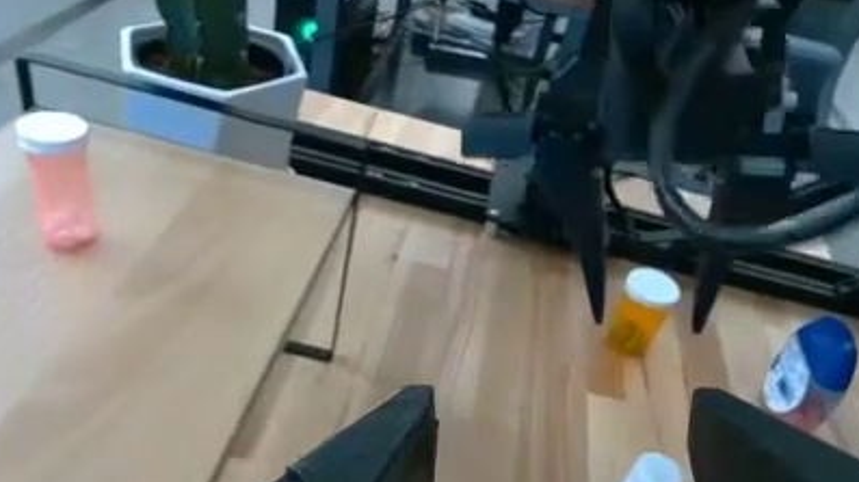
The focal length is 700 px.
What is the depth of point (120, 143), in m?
0.411
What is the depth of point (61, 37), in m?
2.439
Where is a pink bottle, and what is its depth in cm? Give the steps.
Pixel: (55, 132)
Edge pixels: (50, 113), (64, 251)
Span in the image = √((64 − 50)² + (251 − 113)²) = 139 px
Actual span ≈ 6.5 cm
Distance from the camera = focal length × actual span ÷ span in the image = 700 × 6.5 ÷ 139 = 32.7 cm
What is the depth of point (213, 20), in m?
0.514
